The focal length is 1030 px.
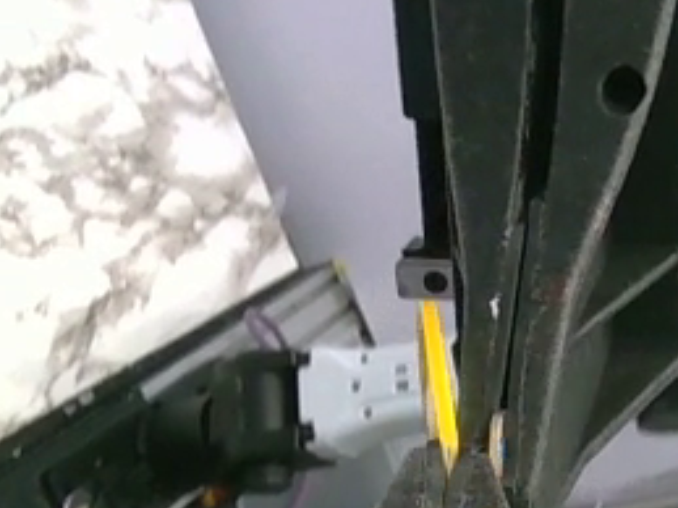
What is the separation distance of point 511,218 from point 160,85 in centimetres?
71.6

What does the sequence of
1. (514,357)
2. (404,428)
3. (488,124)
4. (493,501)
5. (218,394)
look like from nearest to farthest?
(493,501), (514,357), (488,124), (404,428), (218,394)

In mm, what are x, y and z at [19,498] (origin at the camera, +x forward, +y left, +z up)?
(638, 190, -148)

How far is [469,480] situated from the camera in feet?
0.413

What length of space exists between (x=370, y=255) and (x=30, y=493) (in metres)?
0.409

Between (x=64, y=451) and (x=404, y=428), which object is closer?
(x=404, y=428)

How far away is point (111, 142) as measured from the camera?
31.21 inches

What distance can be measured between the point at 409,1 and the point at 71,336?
54.4cm

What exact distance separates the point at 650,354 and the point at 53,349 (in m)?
0.545

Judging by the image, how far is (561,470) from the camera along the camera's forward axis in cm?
16.9

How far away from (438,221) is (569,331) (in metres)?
0.073

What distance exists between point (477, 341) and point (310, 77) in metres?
0.790

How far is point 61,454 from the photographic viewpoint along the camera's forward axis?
2.203ft

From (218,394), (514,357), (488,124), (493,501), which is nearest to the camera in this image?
(493,501)

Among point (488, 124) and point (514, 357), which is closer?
point (514, 357)

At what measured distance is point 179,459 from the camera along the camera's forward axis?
708mm

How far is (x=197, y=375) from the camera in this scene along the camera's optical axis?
0.795 meters

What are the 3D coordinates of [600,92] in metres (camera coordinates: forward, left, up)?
(0.181, -0.047, 0.029)

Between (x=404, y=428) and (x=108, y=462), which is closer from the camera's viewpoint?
(x=404, y=428)

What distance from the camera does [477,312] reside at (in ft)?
0.557

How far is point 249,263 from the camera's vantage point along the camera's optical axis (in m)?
0.890

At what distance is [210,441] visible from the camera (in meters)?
0.677

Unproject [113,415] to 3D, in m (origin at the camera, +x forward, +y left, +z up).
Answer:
(0.715, 0.150, -0.110)
